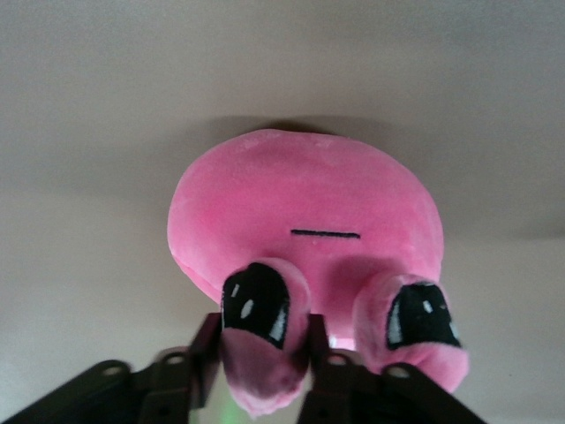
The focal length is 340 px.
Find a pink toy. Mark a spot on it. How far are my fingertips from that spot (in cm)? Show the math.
Where the fingertips would meet: at (263, 345), depth ≈ 16.4 cm
Pink toy: at (293, 224), depth ≈ 17.8 cm
Forward = object depth − fingertip depth = 17.8 − 16.4 = 1.4 cm
Right of the fingertips ≈ 1.5 cm
Down from the fingertips ≈ -5.8 cm
Distance = √(forward² + right² + down²) = √(1.4² + 1.5² + (-5.8)²) = 6.2 cm
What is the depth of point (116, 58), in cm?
24.4
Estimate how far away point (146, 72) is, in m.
0.25
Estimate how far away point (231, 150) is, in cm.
21.5
